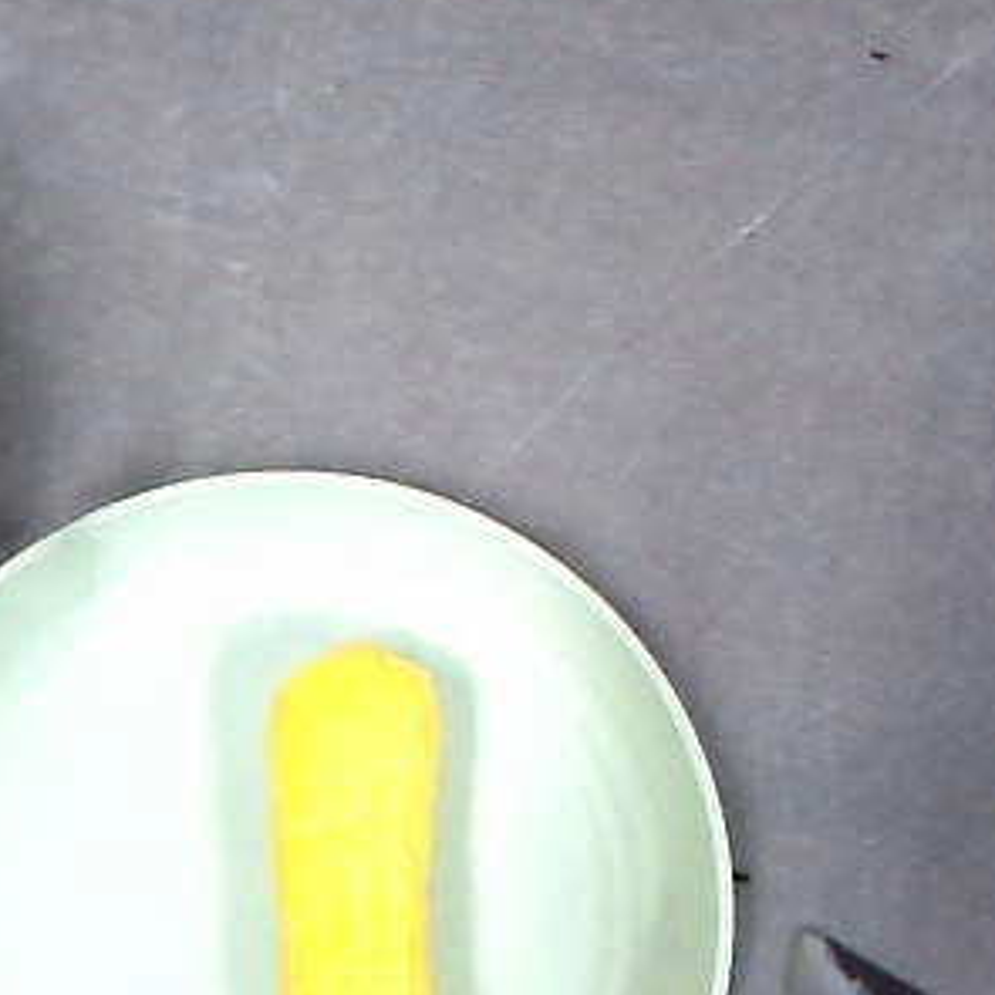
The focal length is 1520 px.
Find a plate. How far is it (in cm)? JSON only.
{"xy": [42, 882], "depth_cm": 35.9}
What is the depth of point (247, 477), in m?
0.370
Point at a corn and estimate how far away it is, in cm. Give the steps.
Location: (362, 966)
Endpoints: (274, 968), (430, 968)
Apparent span = 430 - 274 = 156 px
Physical span ≈ 3.3 cm
Depth = focal length × physical span / apparent span = 1520 × 3.3 / 156 = 32.2 cm
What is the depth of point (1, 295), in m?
0.420
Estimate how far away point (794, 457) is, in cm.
39.8
